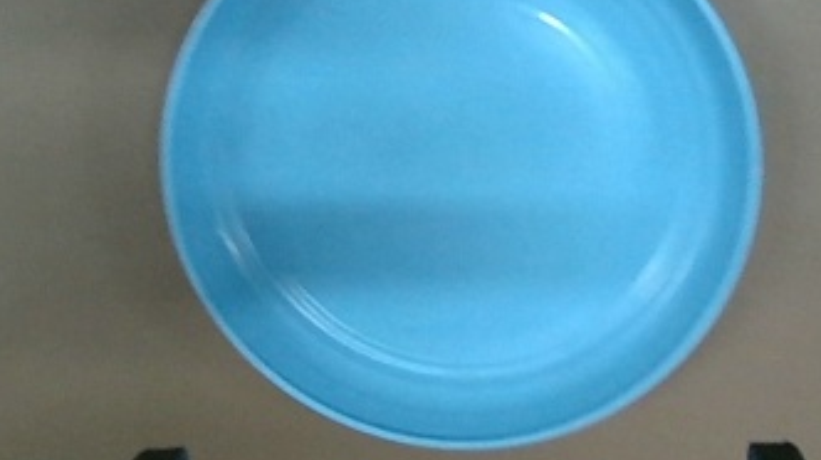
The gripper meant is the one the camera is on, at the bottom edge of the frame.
The blue plate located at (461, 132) has a depth from the camera of 33.0 centimeters.
With respect to the gripper tips, the lateral displacement of the blue plate is 1.3 centimeters left.
To point right at the blue plate, the image-frame shift for the gripper is up.
